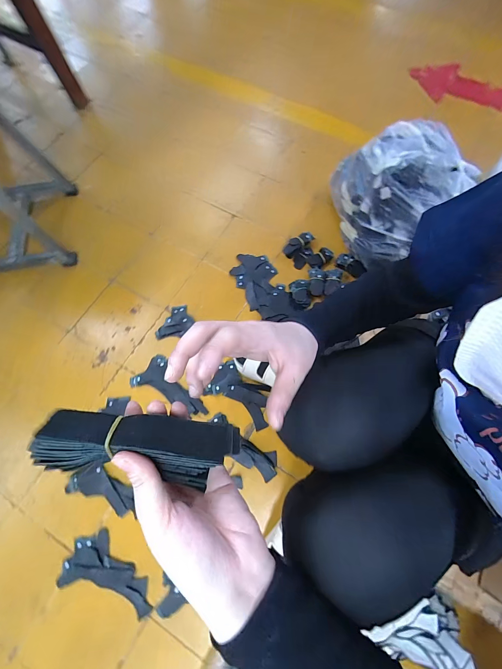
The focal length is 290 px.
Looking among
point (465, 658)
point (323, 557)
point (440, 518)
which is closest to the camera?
point (323, 557)

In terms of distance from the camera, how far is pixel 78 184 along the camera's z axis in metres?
0.96

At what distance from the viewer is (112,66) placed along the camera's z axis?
3.735ft

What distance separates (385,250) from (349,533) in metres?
0.71

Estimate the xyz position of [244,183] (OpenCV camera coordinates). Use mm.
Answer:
(-22, -524, 991)

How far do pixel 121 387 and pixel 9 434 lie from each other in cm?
29.8

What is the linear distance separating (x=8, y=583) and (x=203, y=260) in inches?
35.66

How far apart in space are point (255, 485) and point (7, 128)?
3.732 ft

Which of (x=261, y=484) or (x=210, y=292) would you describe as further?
(x=210, y=292)

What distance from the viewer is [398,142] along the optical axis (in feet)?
2.36

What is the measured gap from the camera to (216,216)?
950 mm

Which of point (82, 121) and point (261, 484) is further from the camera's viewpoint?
point (82, 121)

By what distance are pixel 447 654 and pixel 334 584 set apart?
516mm

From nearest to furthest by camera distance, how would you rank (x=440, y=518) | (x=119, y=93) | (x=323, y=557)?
(x=323, y=557) < (x=440, y=518) < (x=119, y=93)

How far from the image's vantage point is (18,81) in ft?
4.18

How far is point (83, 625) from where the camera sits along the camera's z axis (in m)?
0.60

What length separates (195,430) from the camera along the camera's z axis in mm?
206

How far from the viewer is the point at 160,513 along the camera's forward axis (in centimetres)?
18.5

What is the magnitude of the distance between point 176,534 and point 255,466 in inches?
22.11

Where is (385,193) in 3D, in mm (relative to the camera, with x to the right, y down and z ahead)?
(323, -339, 687)

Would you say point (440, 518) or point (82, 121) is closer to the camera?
point (440, 518)

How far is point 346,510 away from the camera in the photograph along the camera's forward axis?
263mm

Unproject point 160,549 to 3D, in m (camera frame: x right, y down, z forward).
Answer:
(-0.057, 0.136, 0.180)
